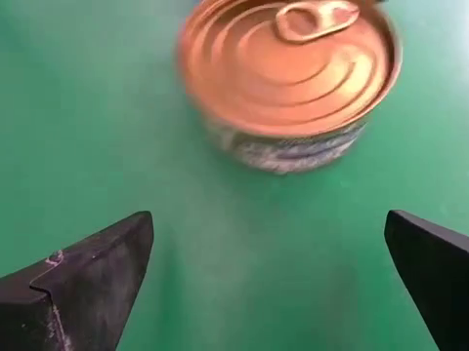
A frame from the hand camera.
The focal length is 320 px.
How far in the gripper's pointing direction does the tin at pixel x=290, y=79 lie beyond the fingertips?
25 millimeters.
